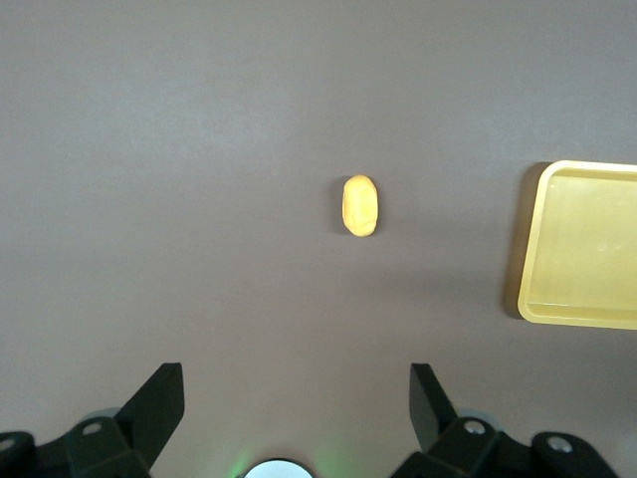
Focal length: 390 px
Question: i need the depth for the surface at (124, 114)
Reply in plain English.
Answer: The distance between the camera and the surface at (124, 114) comes out to 60.1cm.

Question: Estimate the distance from the camera to the surface at (464, 138). Reply in plain English.
Answer: The range from the camera to the surface at (464, 138) is 59.7cm.

Question: Depth estimate for the surface at (393, 364), please. Reply in plain English.
Answer: The surface at (393, 364) is at a depth of 66.9cm.

Question: How far does the camera sit from the surface at (447, 203)? Reply in plain English.
Answer: The depth of the surface at (447, 203) is 61.6cm.

Question: What's the camera depth reading for the surface at (212, 87)? Reply in plain English.
Answer: Measured from the camera, the surface at (212, 87) is 59.1cm away.

Question: Can you estimate how far the surface at (183, 184) is from the surface at (393, 364)? Reply in plain English.
Answer: The 3D distance between the surface at (393, 364) and the surface at (183, 184) comes to 46.5cm.

Question: Range to the surface at (261, 183)? Reply in plain English.
Answer: The z-distance from the camera to the surface at (261, 183) is 61.8cm.

